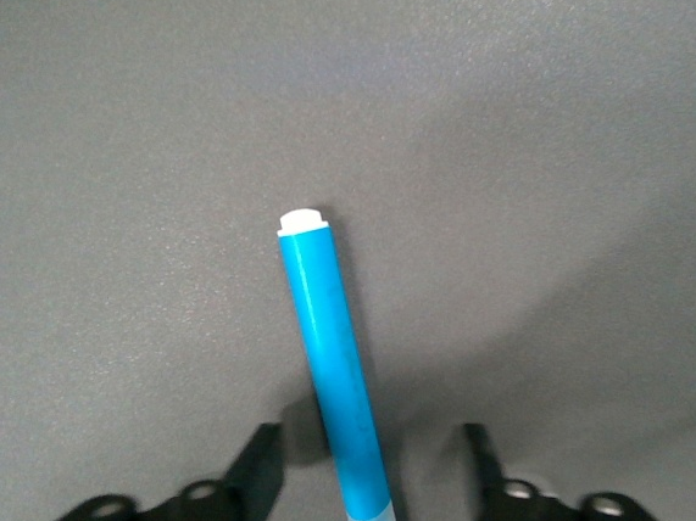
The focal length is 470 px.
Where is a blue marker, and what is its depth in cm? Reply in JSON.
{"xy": [323, 339], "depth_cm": 14.0}
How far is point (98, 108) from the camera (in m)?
0.143
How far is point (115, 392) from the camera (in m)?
0.156
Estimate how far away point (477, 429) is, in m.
0.150
